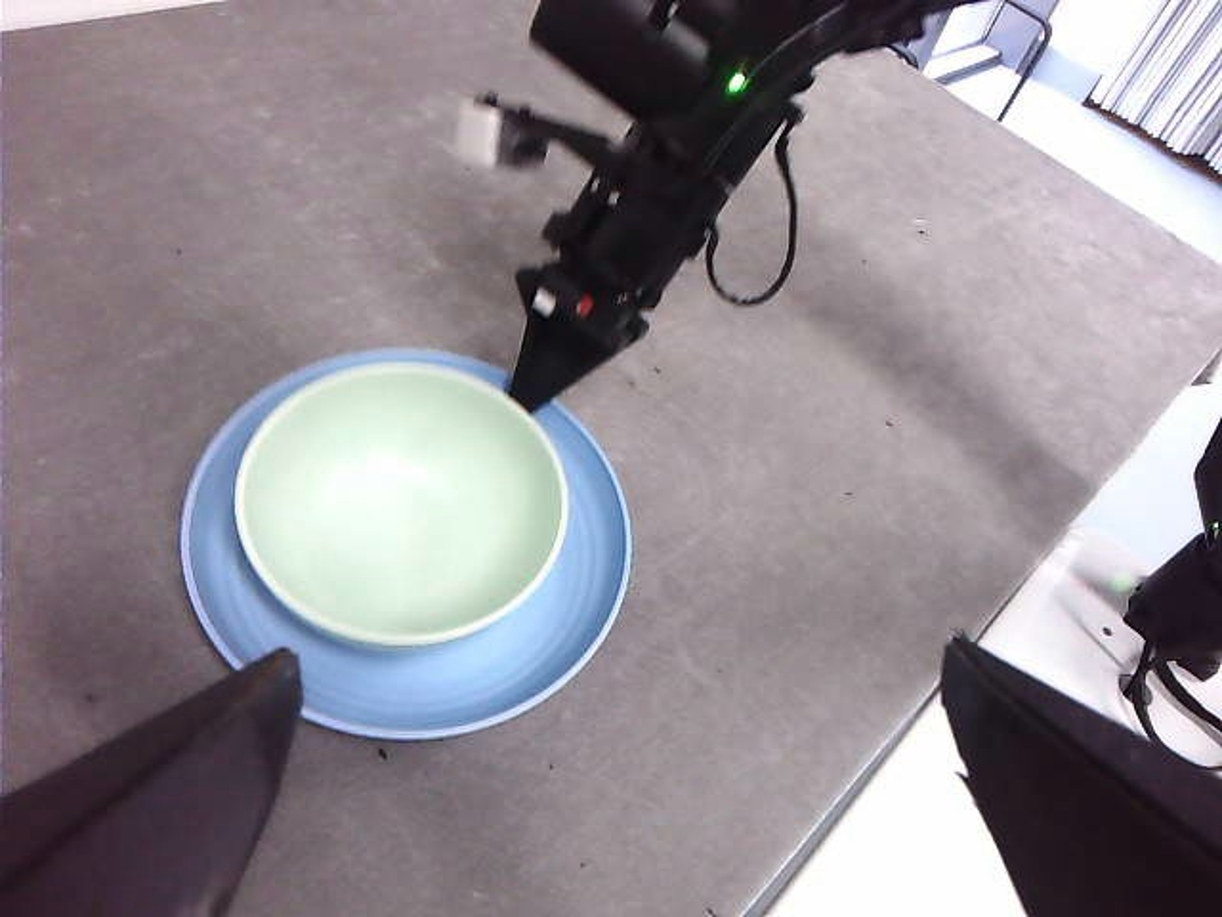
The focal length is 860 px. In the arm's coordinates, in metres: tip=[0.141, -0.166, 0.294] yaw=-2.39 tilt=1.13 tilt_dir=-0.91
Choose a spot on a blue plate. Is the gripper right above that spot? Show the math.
Blue plate: pixel (583, 575)
Where the gripper would land: below the image
Error right in the image ≈ 0.026 m
Error up in the image ≈ 0.203 m
Image right, in the arm's axes = (cos(yaw), sin(yaw)) = (cos(-2.39), sin(-2.39)) = (-0.731, -0.683)
Image up, in the arm's axes = (-sin(yaw), cos(yaw)) = (0.683, -0.731)
Move = error right × image right + error up × image up = 0.026 × (-0.731, -0.683) + 0.203 × (0.683, -0.731) = (0.120, -0.166) m
Goal = tip + move = (0.141, -0.166) + (0.120, -0.166) = (0.261, -0.332) m
Length of the move = √(0.120² + (-0.166)²) = 0.205 m
Lined up (within 0.02 m)? 0.205 ≥ 0.02, so no
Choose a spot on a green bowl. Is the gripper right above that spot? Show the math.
Green bowl: pixel (403, 501)
Where the gripper would land: below the image
Error right in the image ≈ -0.070 m
Error up in the image ≈ 0.233 m
Image right, in the arm's axes = (cos(yaw), sin(yaw)) = (cos(-2.39), sin(-2.39)) = (-0.731, -0.683)
Image up, in the arm's axes = (-sin(yaw), cos(yaw)) = (0.683, -0.731)
Move = error right × image right + error up × image up = -0.070 × (-0.731, -0.683) + 0.233 × (0.683, -0.731) = (0.210, -0.123) m
Goal = tip + move = (0.141, -0.166) + (0.210, -0.123) = (0.351, -0.289) m
Length of the move = √(0.210² + (-0.123)²) = 0.243 m
Lined up (within 0.02 m)? 0.243 ≥ 0.02, so no
